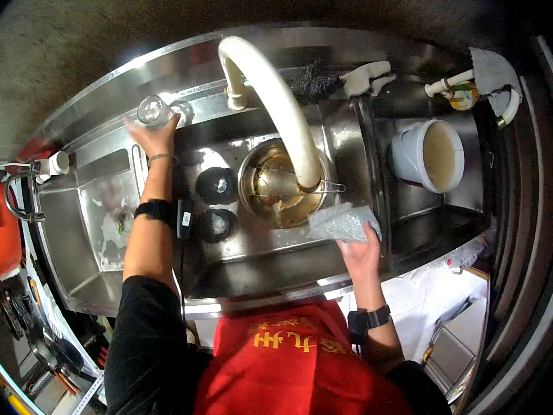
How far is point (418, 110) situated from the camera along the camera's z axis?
1.865ft

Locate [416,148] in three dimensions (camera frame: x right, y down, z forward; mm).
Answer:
(427, -172, 520)

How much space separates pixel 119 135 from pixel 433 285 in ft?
8.118

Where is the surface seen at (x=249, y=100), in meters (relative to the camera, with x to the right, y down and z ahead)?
(-0.056, -0.230, 0.413)

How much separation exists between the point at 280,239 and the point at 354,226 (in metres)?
0.341

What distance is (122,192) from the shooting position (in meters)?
0.658

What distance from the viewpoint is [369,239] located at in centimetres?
39.8

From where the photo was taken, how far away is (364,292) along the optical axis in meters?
0.373

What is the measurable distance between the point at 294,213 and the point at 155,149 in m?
0.444

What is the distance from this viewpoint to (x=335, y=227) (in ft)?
1.472

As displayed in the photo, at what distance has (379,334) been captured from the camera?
1.067 ft

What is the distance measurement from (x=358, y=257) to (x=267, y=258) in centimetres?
38.5

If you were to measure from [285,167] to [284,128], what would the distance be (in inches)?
22.59

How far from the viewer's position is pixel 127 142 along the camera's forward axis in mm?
400

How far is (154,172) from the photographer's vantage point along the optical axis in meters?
0.324

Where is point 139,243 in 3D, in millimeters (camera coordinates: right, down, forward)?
(-204, 57, 267)

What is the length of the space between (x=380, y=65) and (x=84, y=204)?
1178 mm

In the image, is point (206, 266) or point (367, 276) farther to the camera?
point (206, 266)

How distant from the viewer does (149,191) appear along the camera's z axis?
12.34 inches
